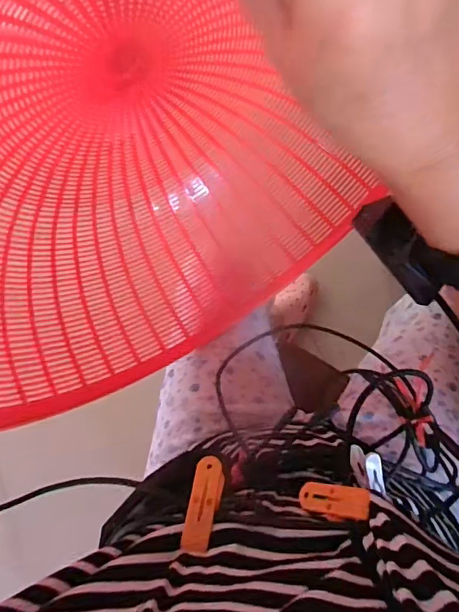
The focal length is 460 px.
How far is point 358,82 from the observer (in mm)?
143

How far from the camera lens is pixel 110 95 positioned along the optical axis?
472 millimetres

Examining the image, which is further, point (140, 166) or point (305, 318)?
point (305, 318)

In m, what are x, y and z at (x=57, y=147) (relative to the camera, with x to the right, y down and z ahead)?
(-0.180, -0.167, 0.482)

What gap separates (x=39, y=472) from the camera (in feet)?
3.984

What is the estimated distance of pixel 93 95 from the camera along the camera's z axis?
0.459 metres

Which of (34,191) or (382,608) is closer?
(382,608)

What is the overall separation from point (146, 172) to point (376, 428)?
429 mm

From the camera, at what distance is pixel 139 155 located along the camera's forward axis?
571 millimetres

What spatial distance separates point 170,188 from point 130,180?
0.055m

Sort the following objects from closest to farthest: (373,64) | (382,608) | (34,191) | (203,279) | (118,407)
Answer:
(373,64) < (382,608) < (34,191) < (203,279) < (118,407)

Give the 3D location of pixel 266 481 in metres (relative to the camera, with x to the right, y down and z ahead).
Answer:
(0.035, 0.156, 0.443)

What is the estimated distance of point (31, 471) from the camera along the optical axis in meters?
1.204

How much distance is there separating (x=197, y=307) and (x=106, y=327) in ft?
0.413

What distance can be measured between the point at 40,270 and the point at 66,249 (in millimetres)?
40

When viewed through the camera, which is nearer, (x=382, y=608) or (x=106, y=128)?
(x=382, y=608)

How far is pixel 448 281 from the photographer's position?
0.786ft

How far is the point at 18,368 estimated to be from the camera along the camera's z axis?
48.9cm

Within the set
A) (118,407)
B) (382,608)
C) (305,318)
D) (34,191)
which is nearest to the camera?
(382,608)

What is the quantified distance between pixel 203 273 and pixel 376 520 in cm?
42.0

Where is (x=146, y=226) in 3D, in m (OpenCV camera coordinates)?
(-0.110, -0.109, 0.618)

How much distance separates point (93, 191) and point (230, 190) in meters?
0.185

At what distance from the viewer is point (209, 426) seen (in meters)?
0.601
